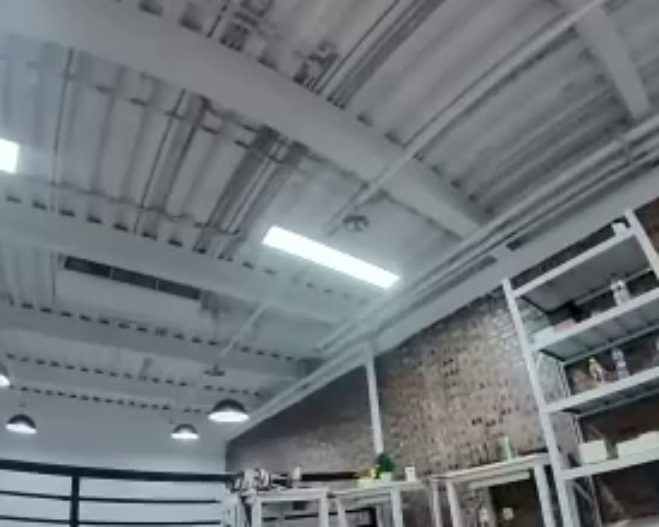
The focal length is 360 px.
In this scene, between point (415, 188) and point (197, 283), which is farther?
point (197, 283)

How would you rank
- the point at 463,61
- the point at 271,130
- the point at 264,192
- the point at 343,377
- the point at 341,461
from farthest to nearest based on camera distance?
the point at 343,377 → the point at 341,461 → the point at 264,192 → the point at 271,130 → the point at 463,61

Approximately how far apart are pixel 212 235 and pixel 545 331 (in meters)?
2.892

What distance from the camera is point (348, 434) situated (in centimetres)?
422.7

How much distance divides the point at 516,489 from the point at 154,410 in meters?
6.054

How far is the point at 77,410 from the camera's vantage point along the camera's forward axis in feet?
17.320

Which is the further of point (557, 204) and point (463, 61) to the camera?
point (557, 204)

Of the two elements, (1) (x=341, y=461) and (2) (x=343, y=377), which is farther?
(2) (x=343, y=377)

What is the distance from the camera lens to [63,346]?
15.233ft

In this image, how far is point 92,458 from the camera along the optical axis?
16.239 feet

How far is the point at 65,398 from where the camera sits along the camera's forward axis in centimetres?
528.6

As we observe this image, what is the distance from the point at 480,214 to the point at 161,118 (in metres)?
2.604

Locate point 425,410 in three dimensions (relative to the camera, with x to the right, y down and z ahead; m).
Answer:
(0.972, 1.483, 3.377)

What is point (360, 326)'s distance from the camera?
13.729 ft

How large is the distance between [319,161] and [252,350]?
334.0cm

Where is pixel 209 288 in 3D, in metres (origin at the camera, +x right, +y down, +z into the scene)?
(-1.145, 0.211, 3.467)

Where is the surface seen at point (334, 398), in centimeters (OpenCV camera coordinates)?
(3.8, 184.0, 472.6)

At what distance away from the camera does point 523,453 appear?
7.688ft

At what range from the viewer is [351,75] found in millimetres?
2357

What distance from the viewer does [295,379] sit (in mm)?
5487

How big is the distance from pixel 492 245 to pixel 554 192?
0.702 m

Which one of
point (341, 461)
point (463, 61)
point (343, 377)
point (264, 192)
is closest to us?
point (463, 61)

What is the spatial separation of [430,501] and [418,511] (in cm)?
19.7
